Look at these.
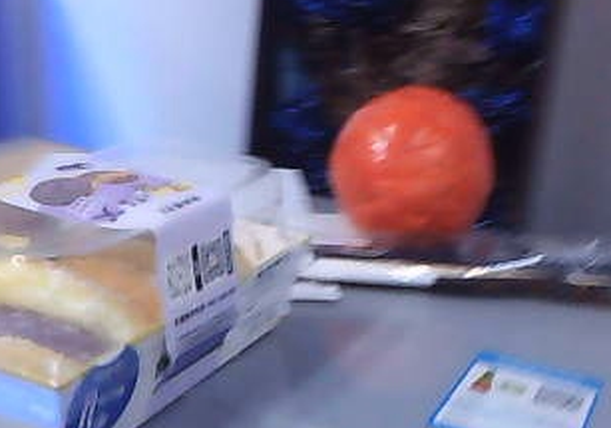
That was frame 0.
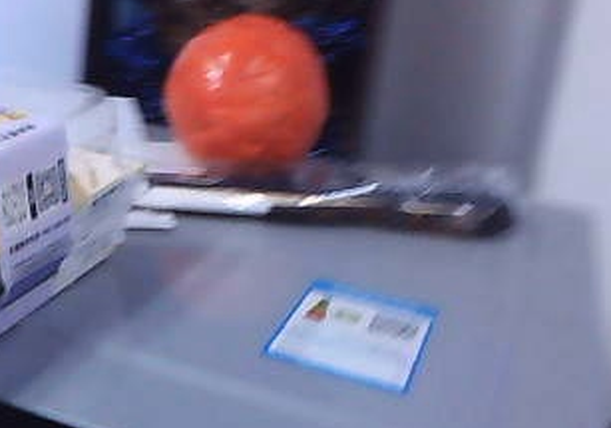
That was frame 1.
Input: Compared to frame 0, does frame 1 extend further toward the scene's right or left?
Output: right
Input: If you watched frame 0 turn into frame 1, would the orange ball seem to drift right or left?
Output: left
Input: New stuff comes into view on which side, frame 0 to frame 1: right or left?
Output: right
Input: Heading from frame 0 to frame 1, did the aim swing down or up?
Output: down
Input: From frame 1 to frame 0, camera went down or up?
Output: up
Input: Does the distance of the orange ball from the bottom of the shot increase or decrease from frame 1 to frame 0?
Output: decrease
